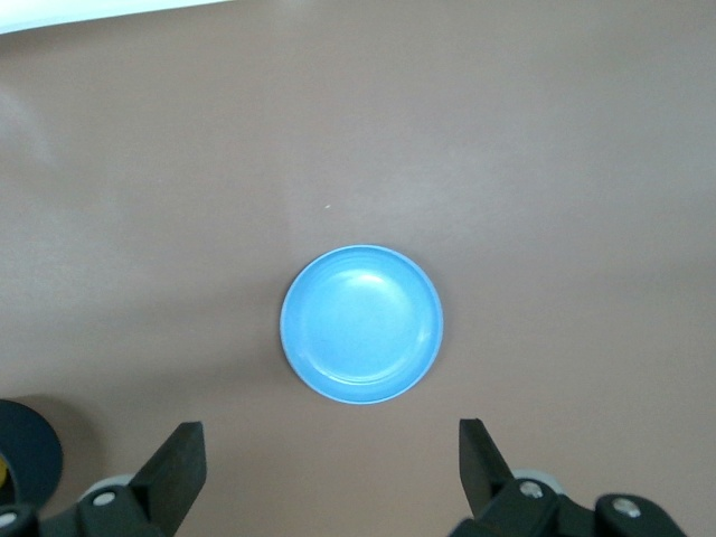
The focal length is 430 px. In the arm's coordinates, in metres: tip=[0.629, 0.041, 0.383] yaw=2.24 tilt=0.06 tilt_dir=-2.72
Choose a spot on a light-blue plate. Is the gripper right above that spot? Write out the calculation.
Light-blue plate: at (361, 313)
Spot straight below the gripper: (344, 300)
Gap right in the image: about 0.021 m
Gap up in the image: about -0.017 m
Image right, in the arm's axes = (cos(yaw), sin(yaw)) = (cos(2.24), sin(2.24)) = (-0.620, 0.784)
Image up, in the arm's axes = (-sin(yaw), cos(yaw)) = (-0.784, -0.620)
Move = gap right * image right + gap up * image up = 0.021 * (-0.620, 0.784) + (-0.017) * (-0.784, -0.620) = (0.000, 0.027) m
Target = tip + move = (0.629, 0.041) + (0.000, 0.027) = (0.629, 0.068) m
Length of the move = sqrt(0.000^2 + 0.027^2) = 0.027 m
Lined up (within 0.02 m)? 0.027 >= 0.02, so no
